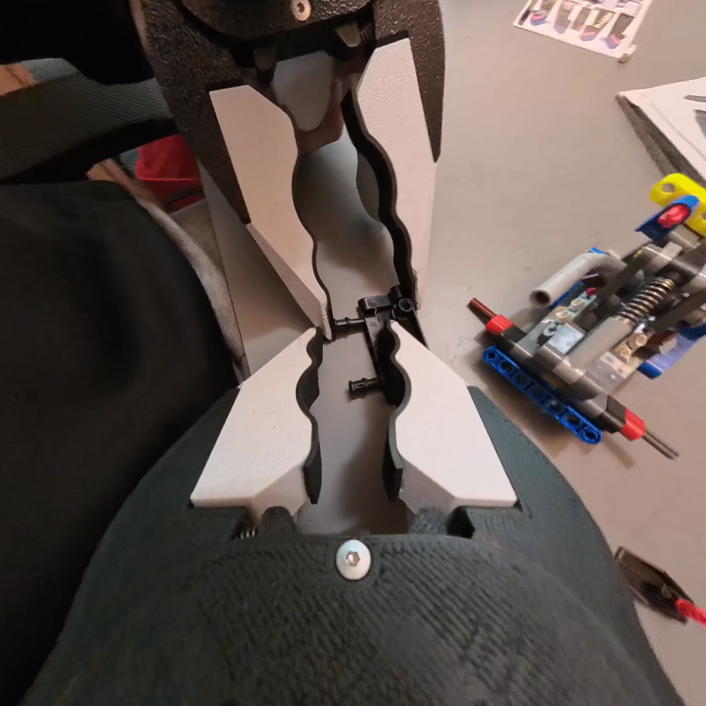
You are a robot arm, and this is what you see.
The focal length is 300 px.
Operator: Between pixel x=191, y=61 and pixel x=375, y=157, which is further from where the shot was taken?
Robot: pixel x=375, y=157
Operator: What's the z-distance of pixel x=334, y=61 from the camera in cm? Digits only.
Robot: 11.9
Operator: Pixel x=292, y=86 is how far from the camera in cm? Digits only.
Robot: 12.2
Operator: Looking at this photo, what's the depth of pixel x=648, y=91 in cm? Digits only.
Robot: 18.9
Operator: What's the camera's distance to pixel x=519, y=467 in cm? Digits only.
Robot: 6.9
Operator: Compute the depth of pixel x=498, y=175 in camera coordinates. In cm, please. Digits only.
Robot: 18.1
